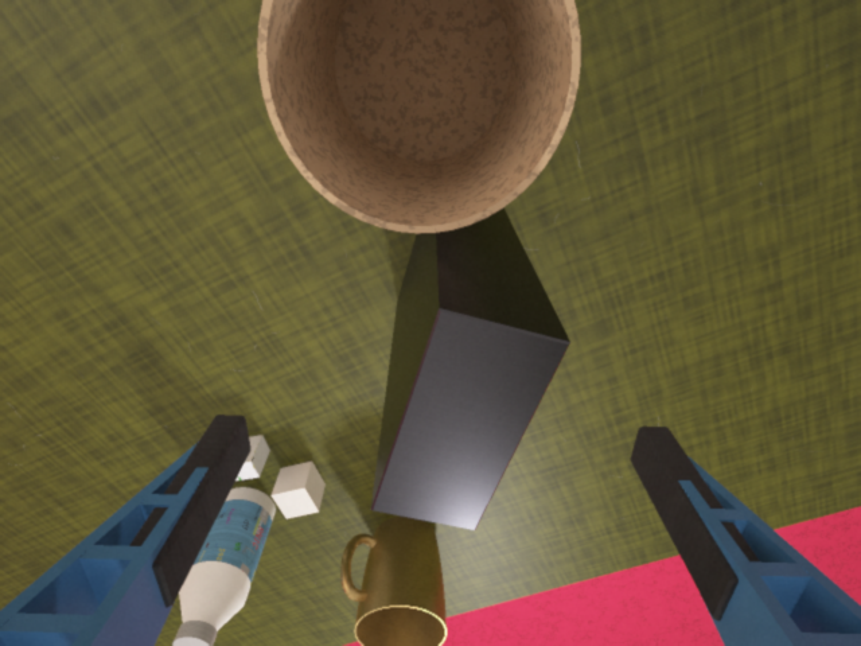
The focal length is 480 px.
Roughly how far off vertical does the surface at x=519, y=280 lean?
0°.

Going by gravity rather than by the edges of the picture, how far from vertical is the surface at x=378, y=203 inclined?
0°.

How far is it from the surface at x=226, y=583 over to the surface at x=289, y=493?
0.086 m.

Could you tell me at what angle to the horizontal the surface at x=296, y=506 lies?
0°.

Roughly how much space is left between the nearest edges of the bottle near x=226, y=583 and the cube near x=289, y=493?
0.029 m.

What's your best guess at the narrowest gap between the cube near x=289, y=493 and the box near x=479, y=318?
0.199 m.

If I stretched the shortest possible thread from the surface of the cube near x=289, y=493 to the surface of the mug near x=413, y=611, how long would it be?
0.048 m.

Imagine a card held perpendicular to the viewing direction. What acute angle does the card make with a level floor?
29°.

